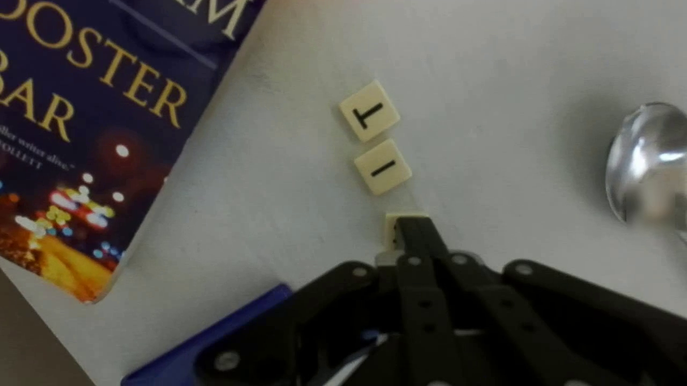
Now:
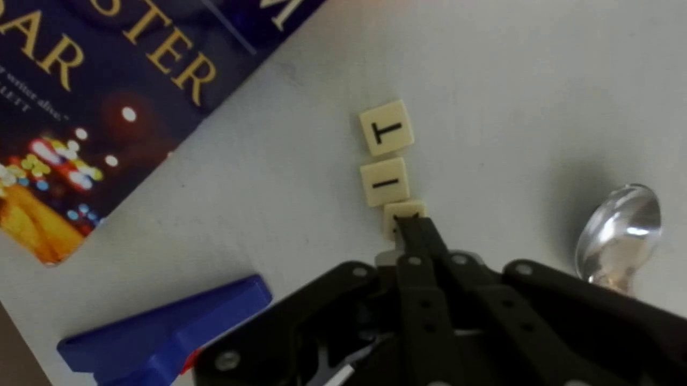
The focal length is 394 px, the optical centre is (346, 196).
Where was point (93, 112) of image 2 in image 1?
[93, 156]
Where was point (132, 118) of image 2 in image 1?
[126, 154]
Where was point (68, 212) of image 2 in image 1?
[94, 252]
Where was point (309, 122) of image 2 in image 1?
[295, 124]
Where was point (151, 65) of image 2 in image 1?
[129, 102]
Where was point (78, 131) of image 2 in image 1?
[85, 176]
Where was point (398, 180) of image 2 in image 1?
[394, 161]
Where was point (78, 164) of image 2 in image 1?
[92, 206]
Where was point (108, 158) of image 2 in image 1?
[115, 195]
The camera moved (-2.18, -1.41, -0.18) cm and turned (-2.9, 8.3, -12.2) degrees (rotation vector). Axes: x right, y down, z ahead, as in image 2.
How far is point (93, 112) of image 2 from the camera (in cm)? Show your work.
Same point in image 1: (93, 156)
Lens distortion: small
Without the rotation = (93, 156) rotated by (2.9, -8.3, 12.2) degrees = (19, 64)
Shift in x = 19 - 93 = -74 px
Pixels from centre = 19 - 346 = -327 px
Depth = (focal length × move right - pixels from centre × move ahead) / shift = (394 × (-2.18) - (-327) × (-0.18)) / (-74) = (-858.92 - 58.86) / (-74) = -917.78 / (-74) = 12.4 cm
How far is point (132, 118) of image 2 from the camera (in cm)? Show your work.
Same point in image 1: (126, 154)
Lens distortion: small
Without the rotation = (126, 154) rotated by (2.9, -8.3, 12.2) degrees = (60, 71)
Shift in x = 60 - 132 = -72 px
Pixels from centre = 60 - 346 = -286 px
Depth = (focal length × move right - pixels from centre × move ahead) / shift = (394 × (-2.18) - (-286) × (-0.18)) / (-72) = (-858.92 - 51.48) / (-72) = -910.4 / (-72) = 12.6 cm
